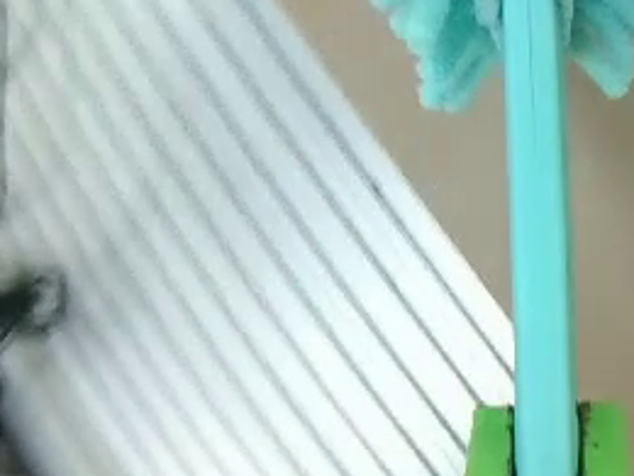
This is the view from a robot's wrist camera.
[INFO] measured depth of the point at (308, 394): 0.617 meters
[INFO] measured depth of the point at (620, 369): 0.379 meters
[INFO] the point at (206, 274) depth from viewpoint: 0.643 meters
[INFO] the point at (10, 306) camera distance: 0.566 meters
[INFO] measured depth of the point at (249, 281): 0.625 meters
[INFO] the point at (410, 225) depth estimate: 0.564 meters
[INFO] the point at (313, 403) distance to camera: 0.617 meters
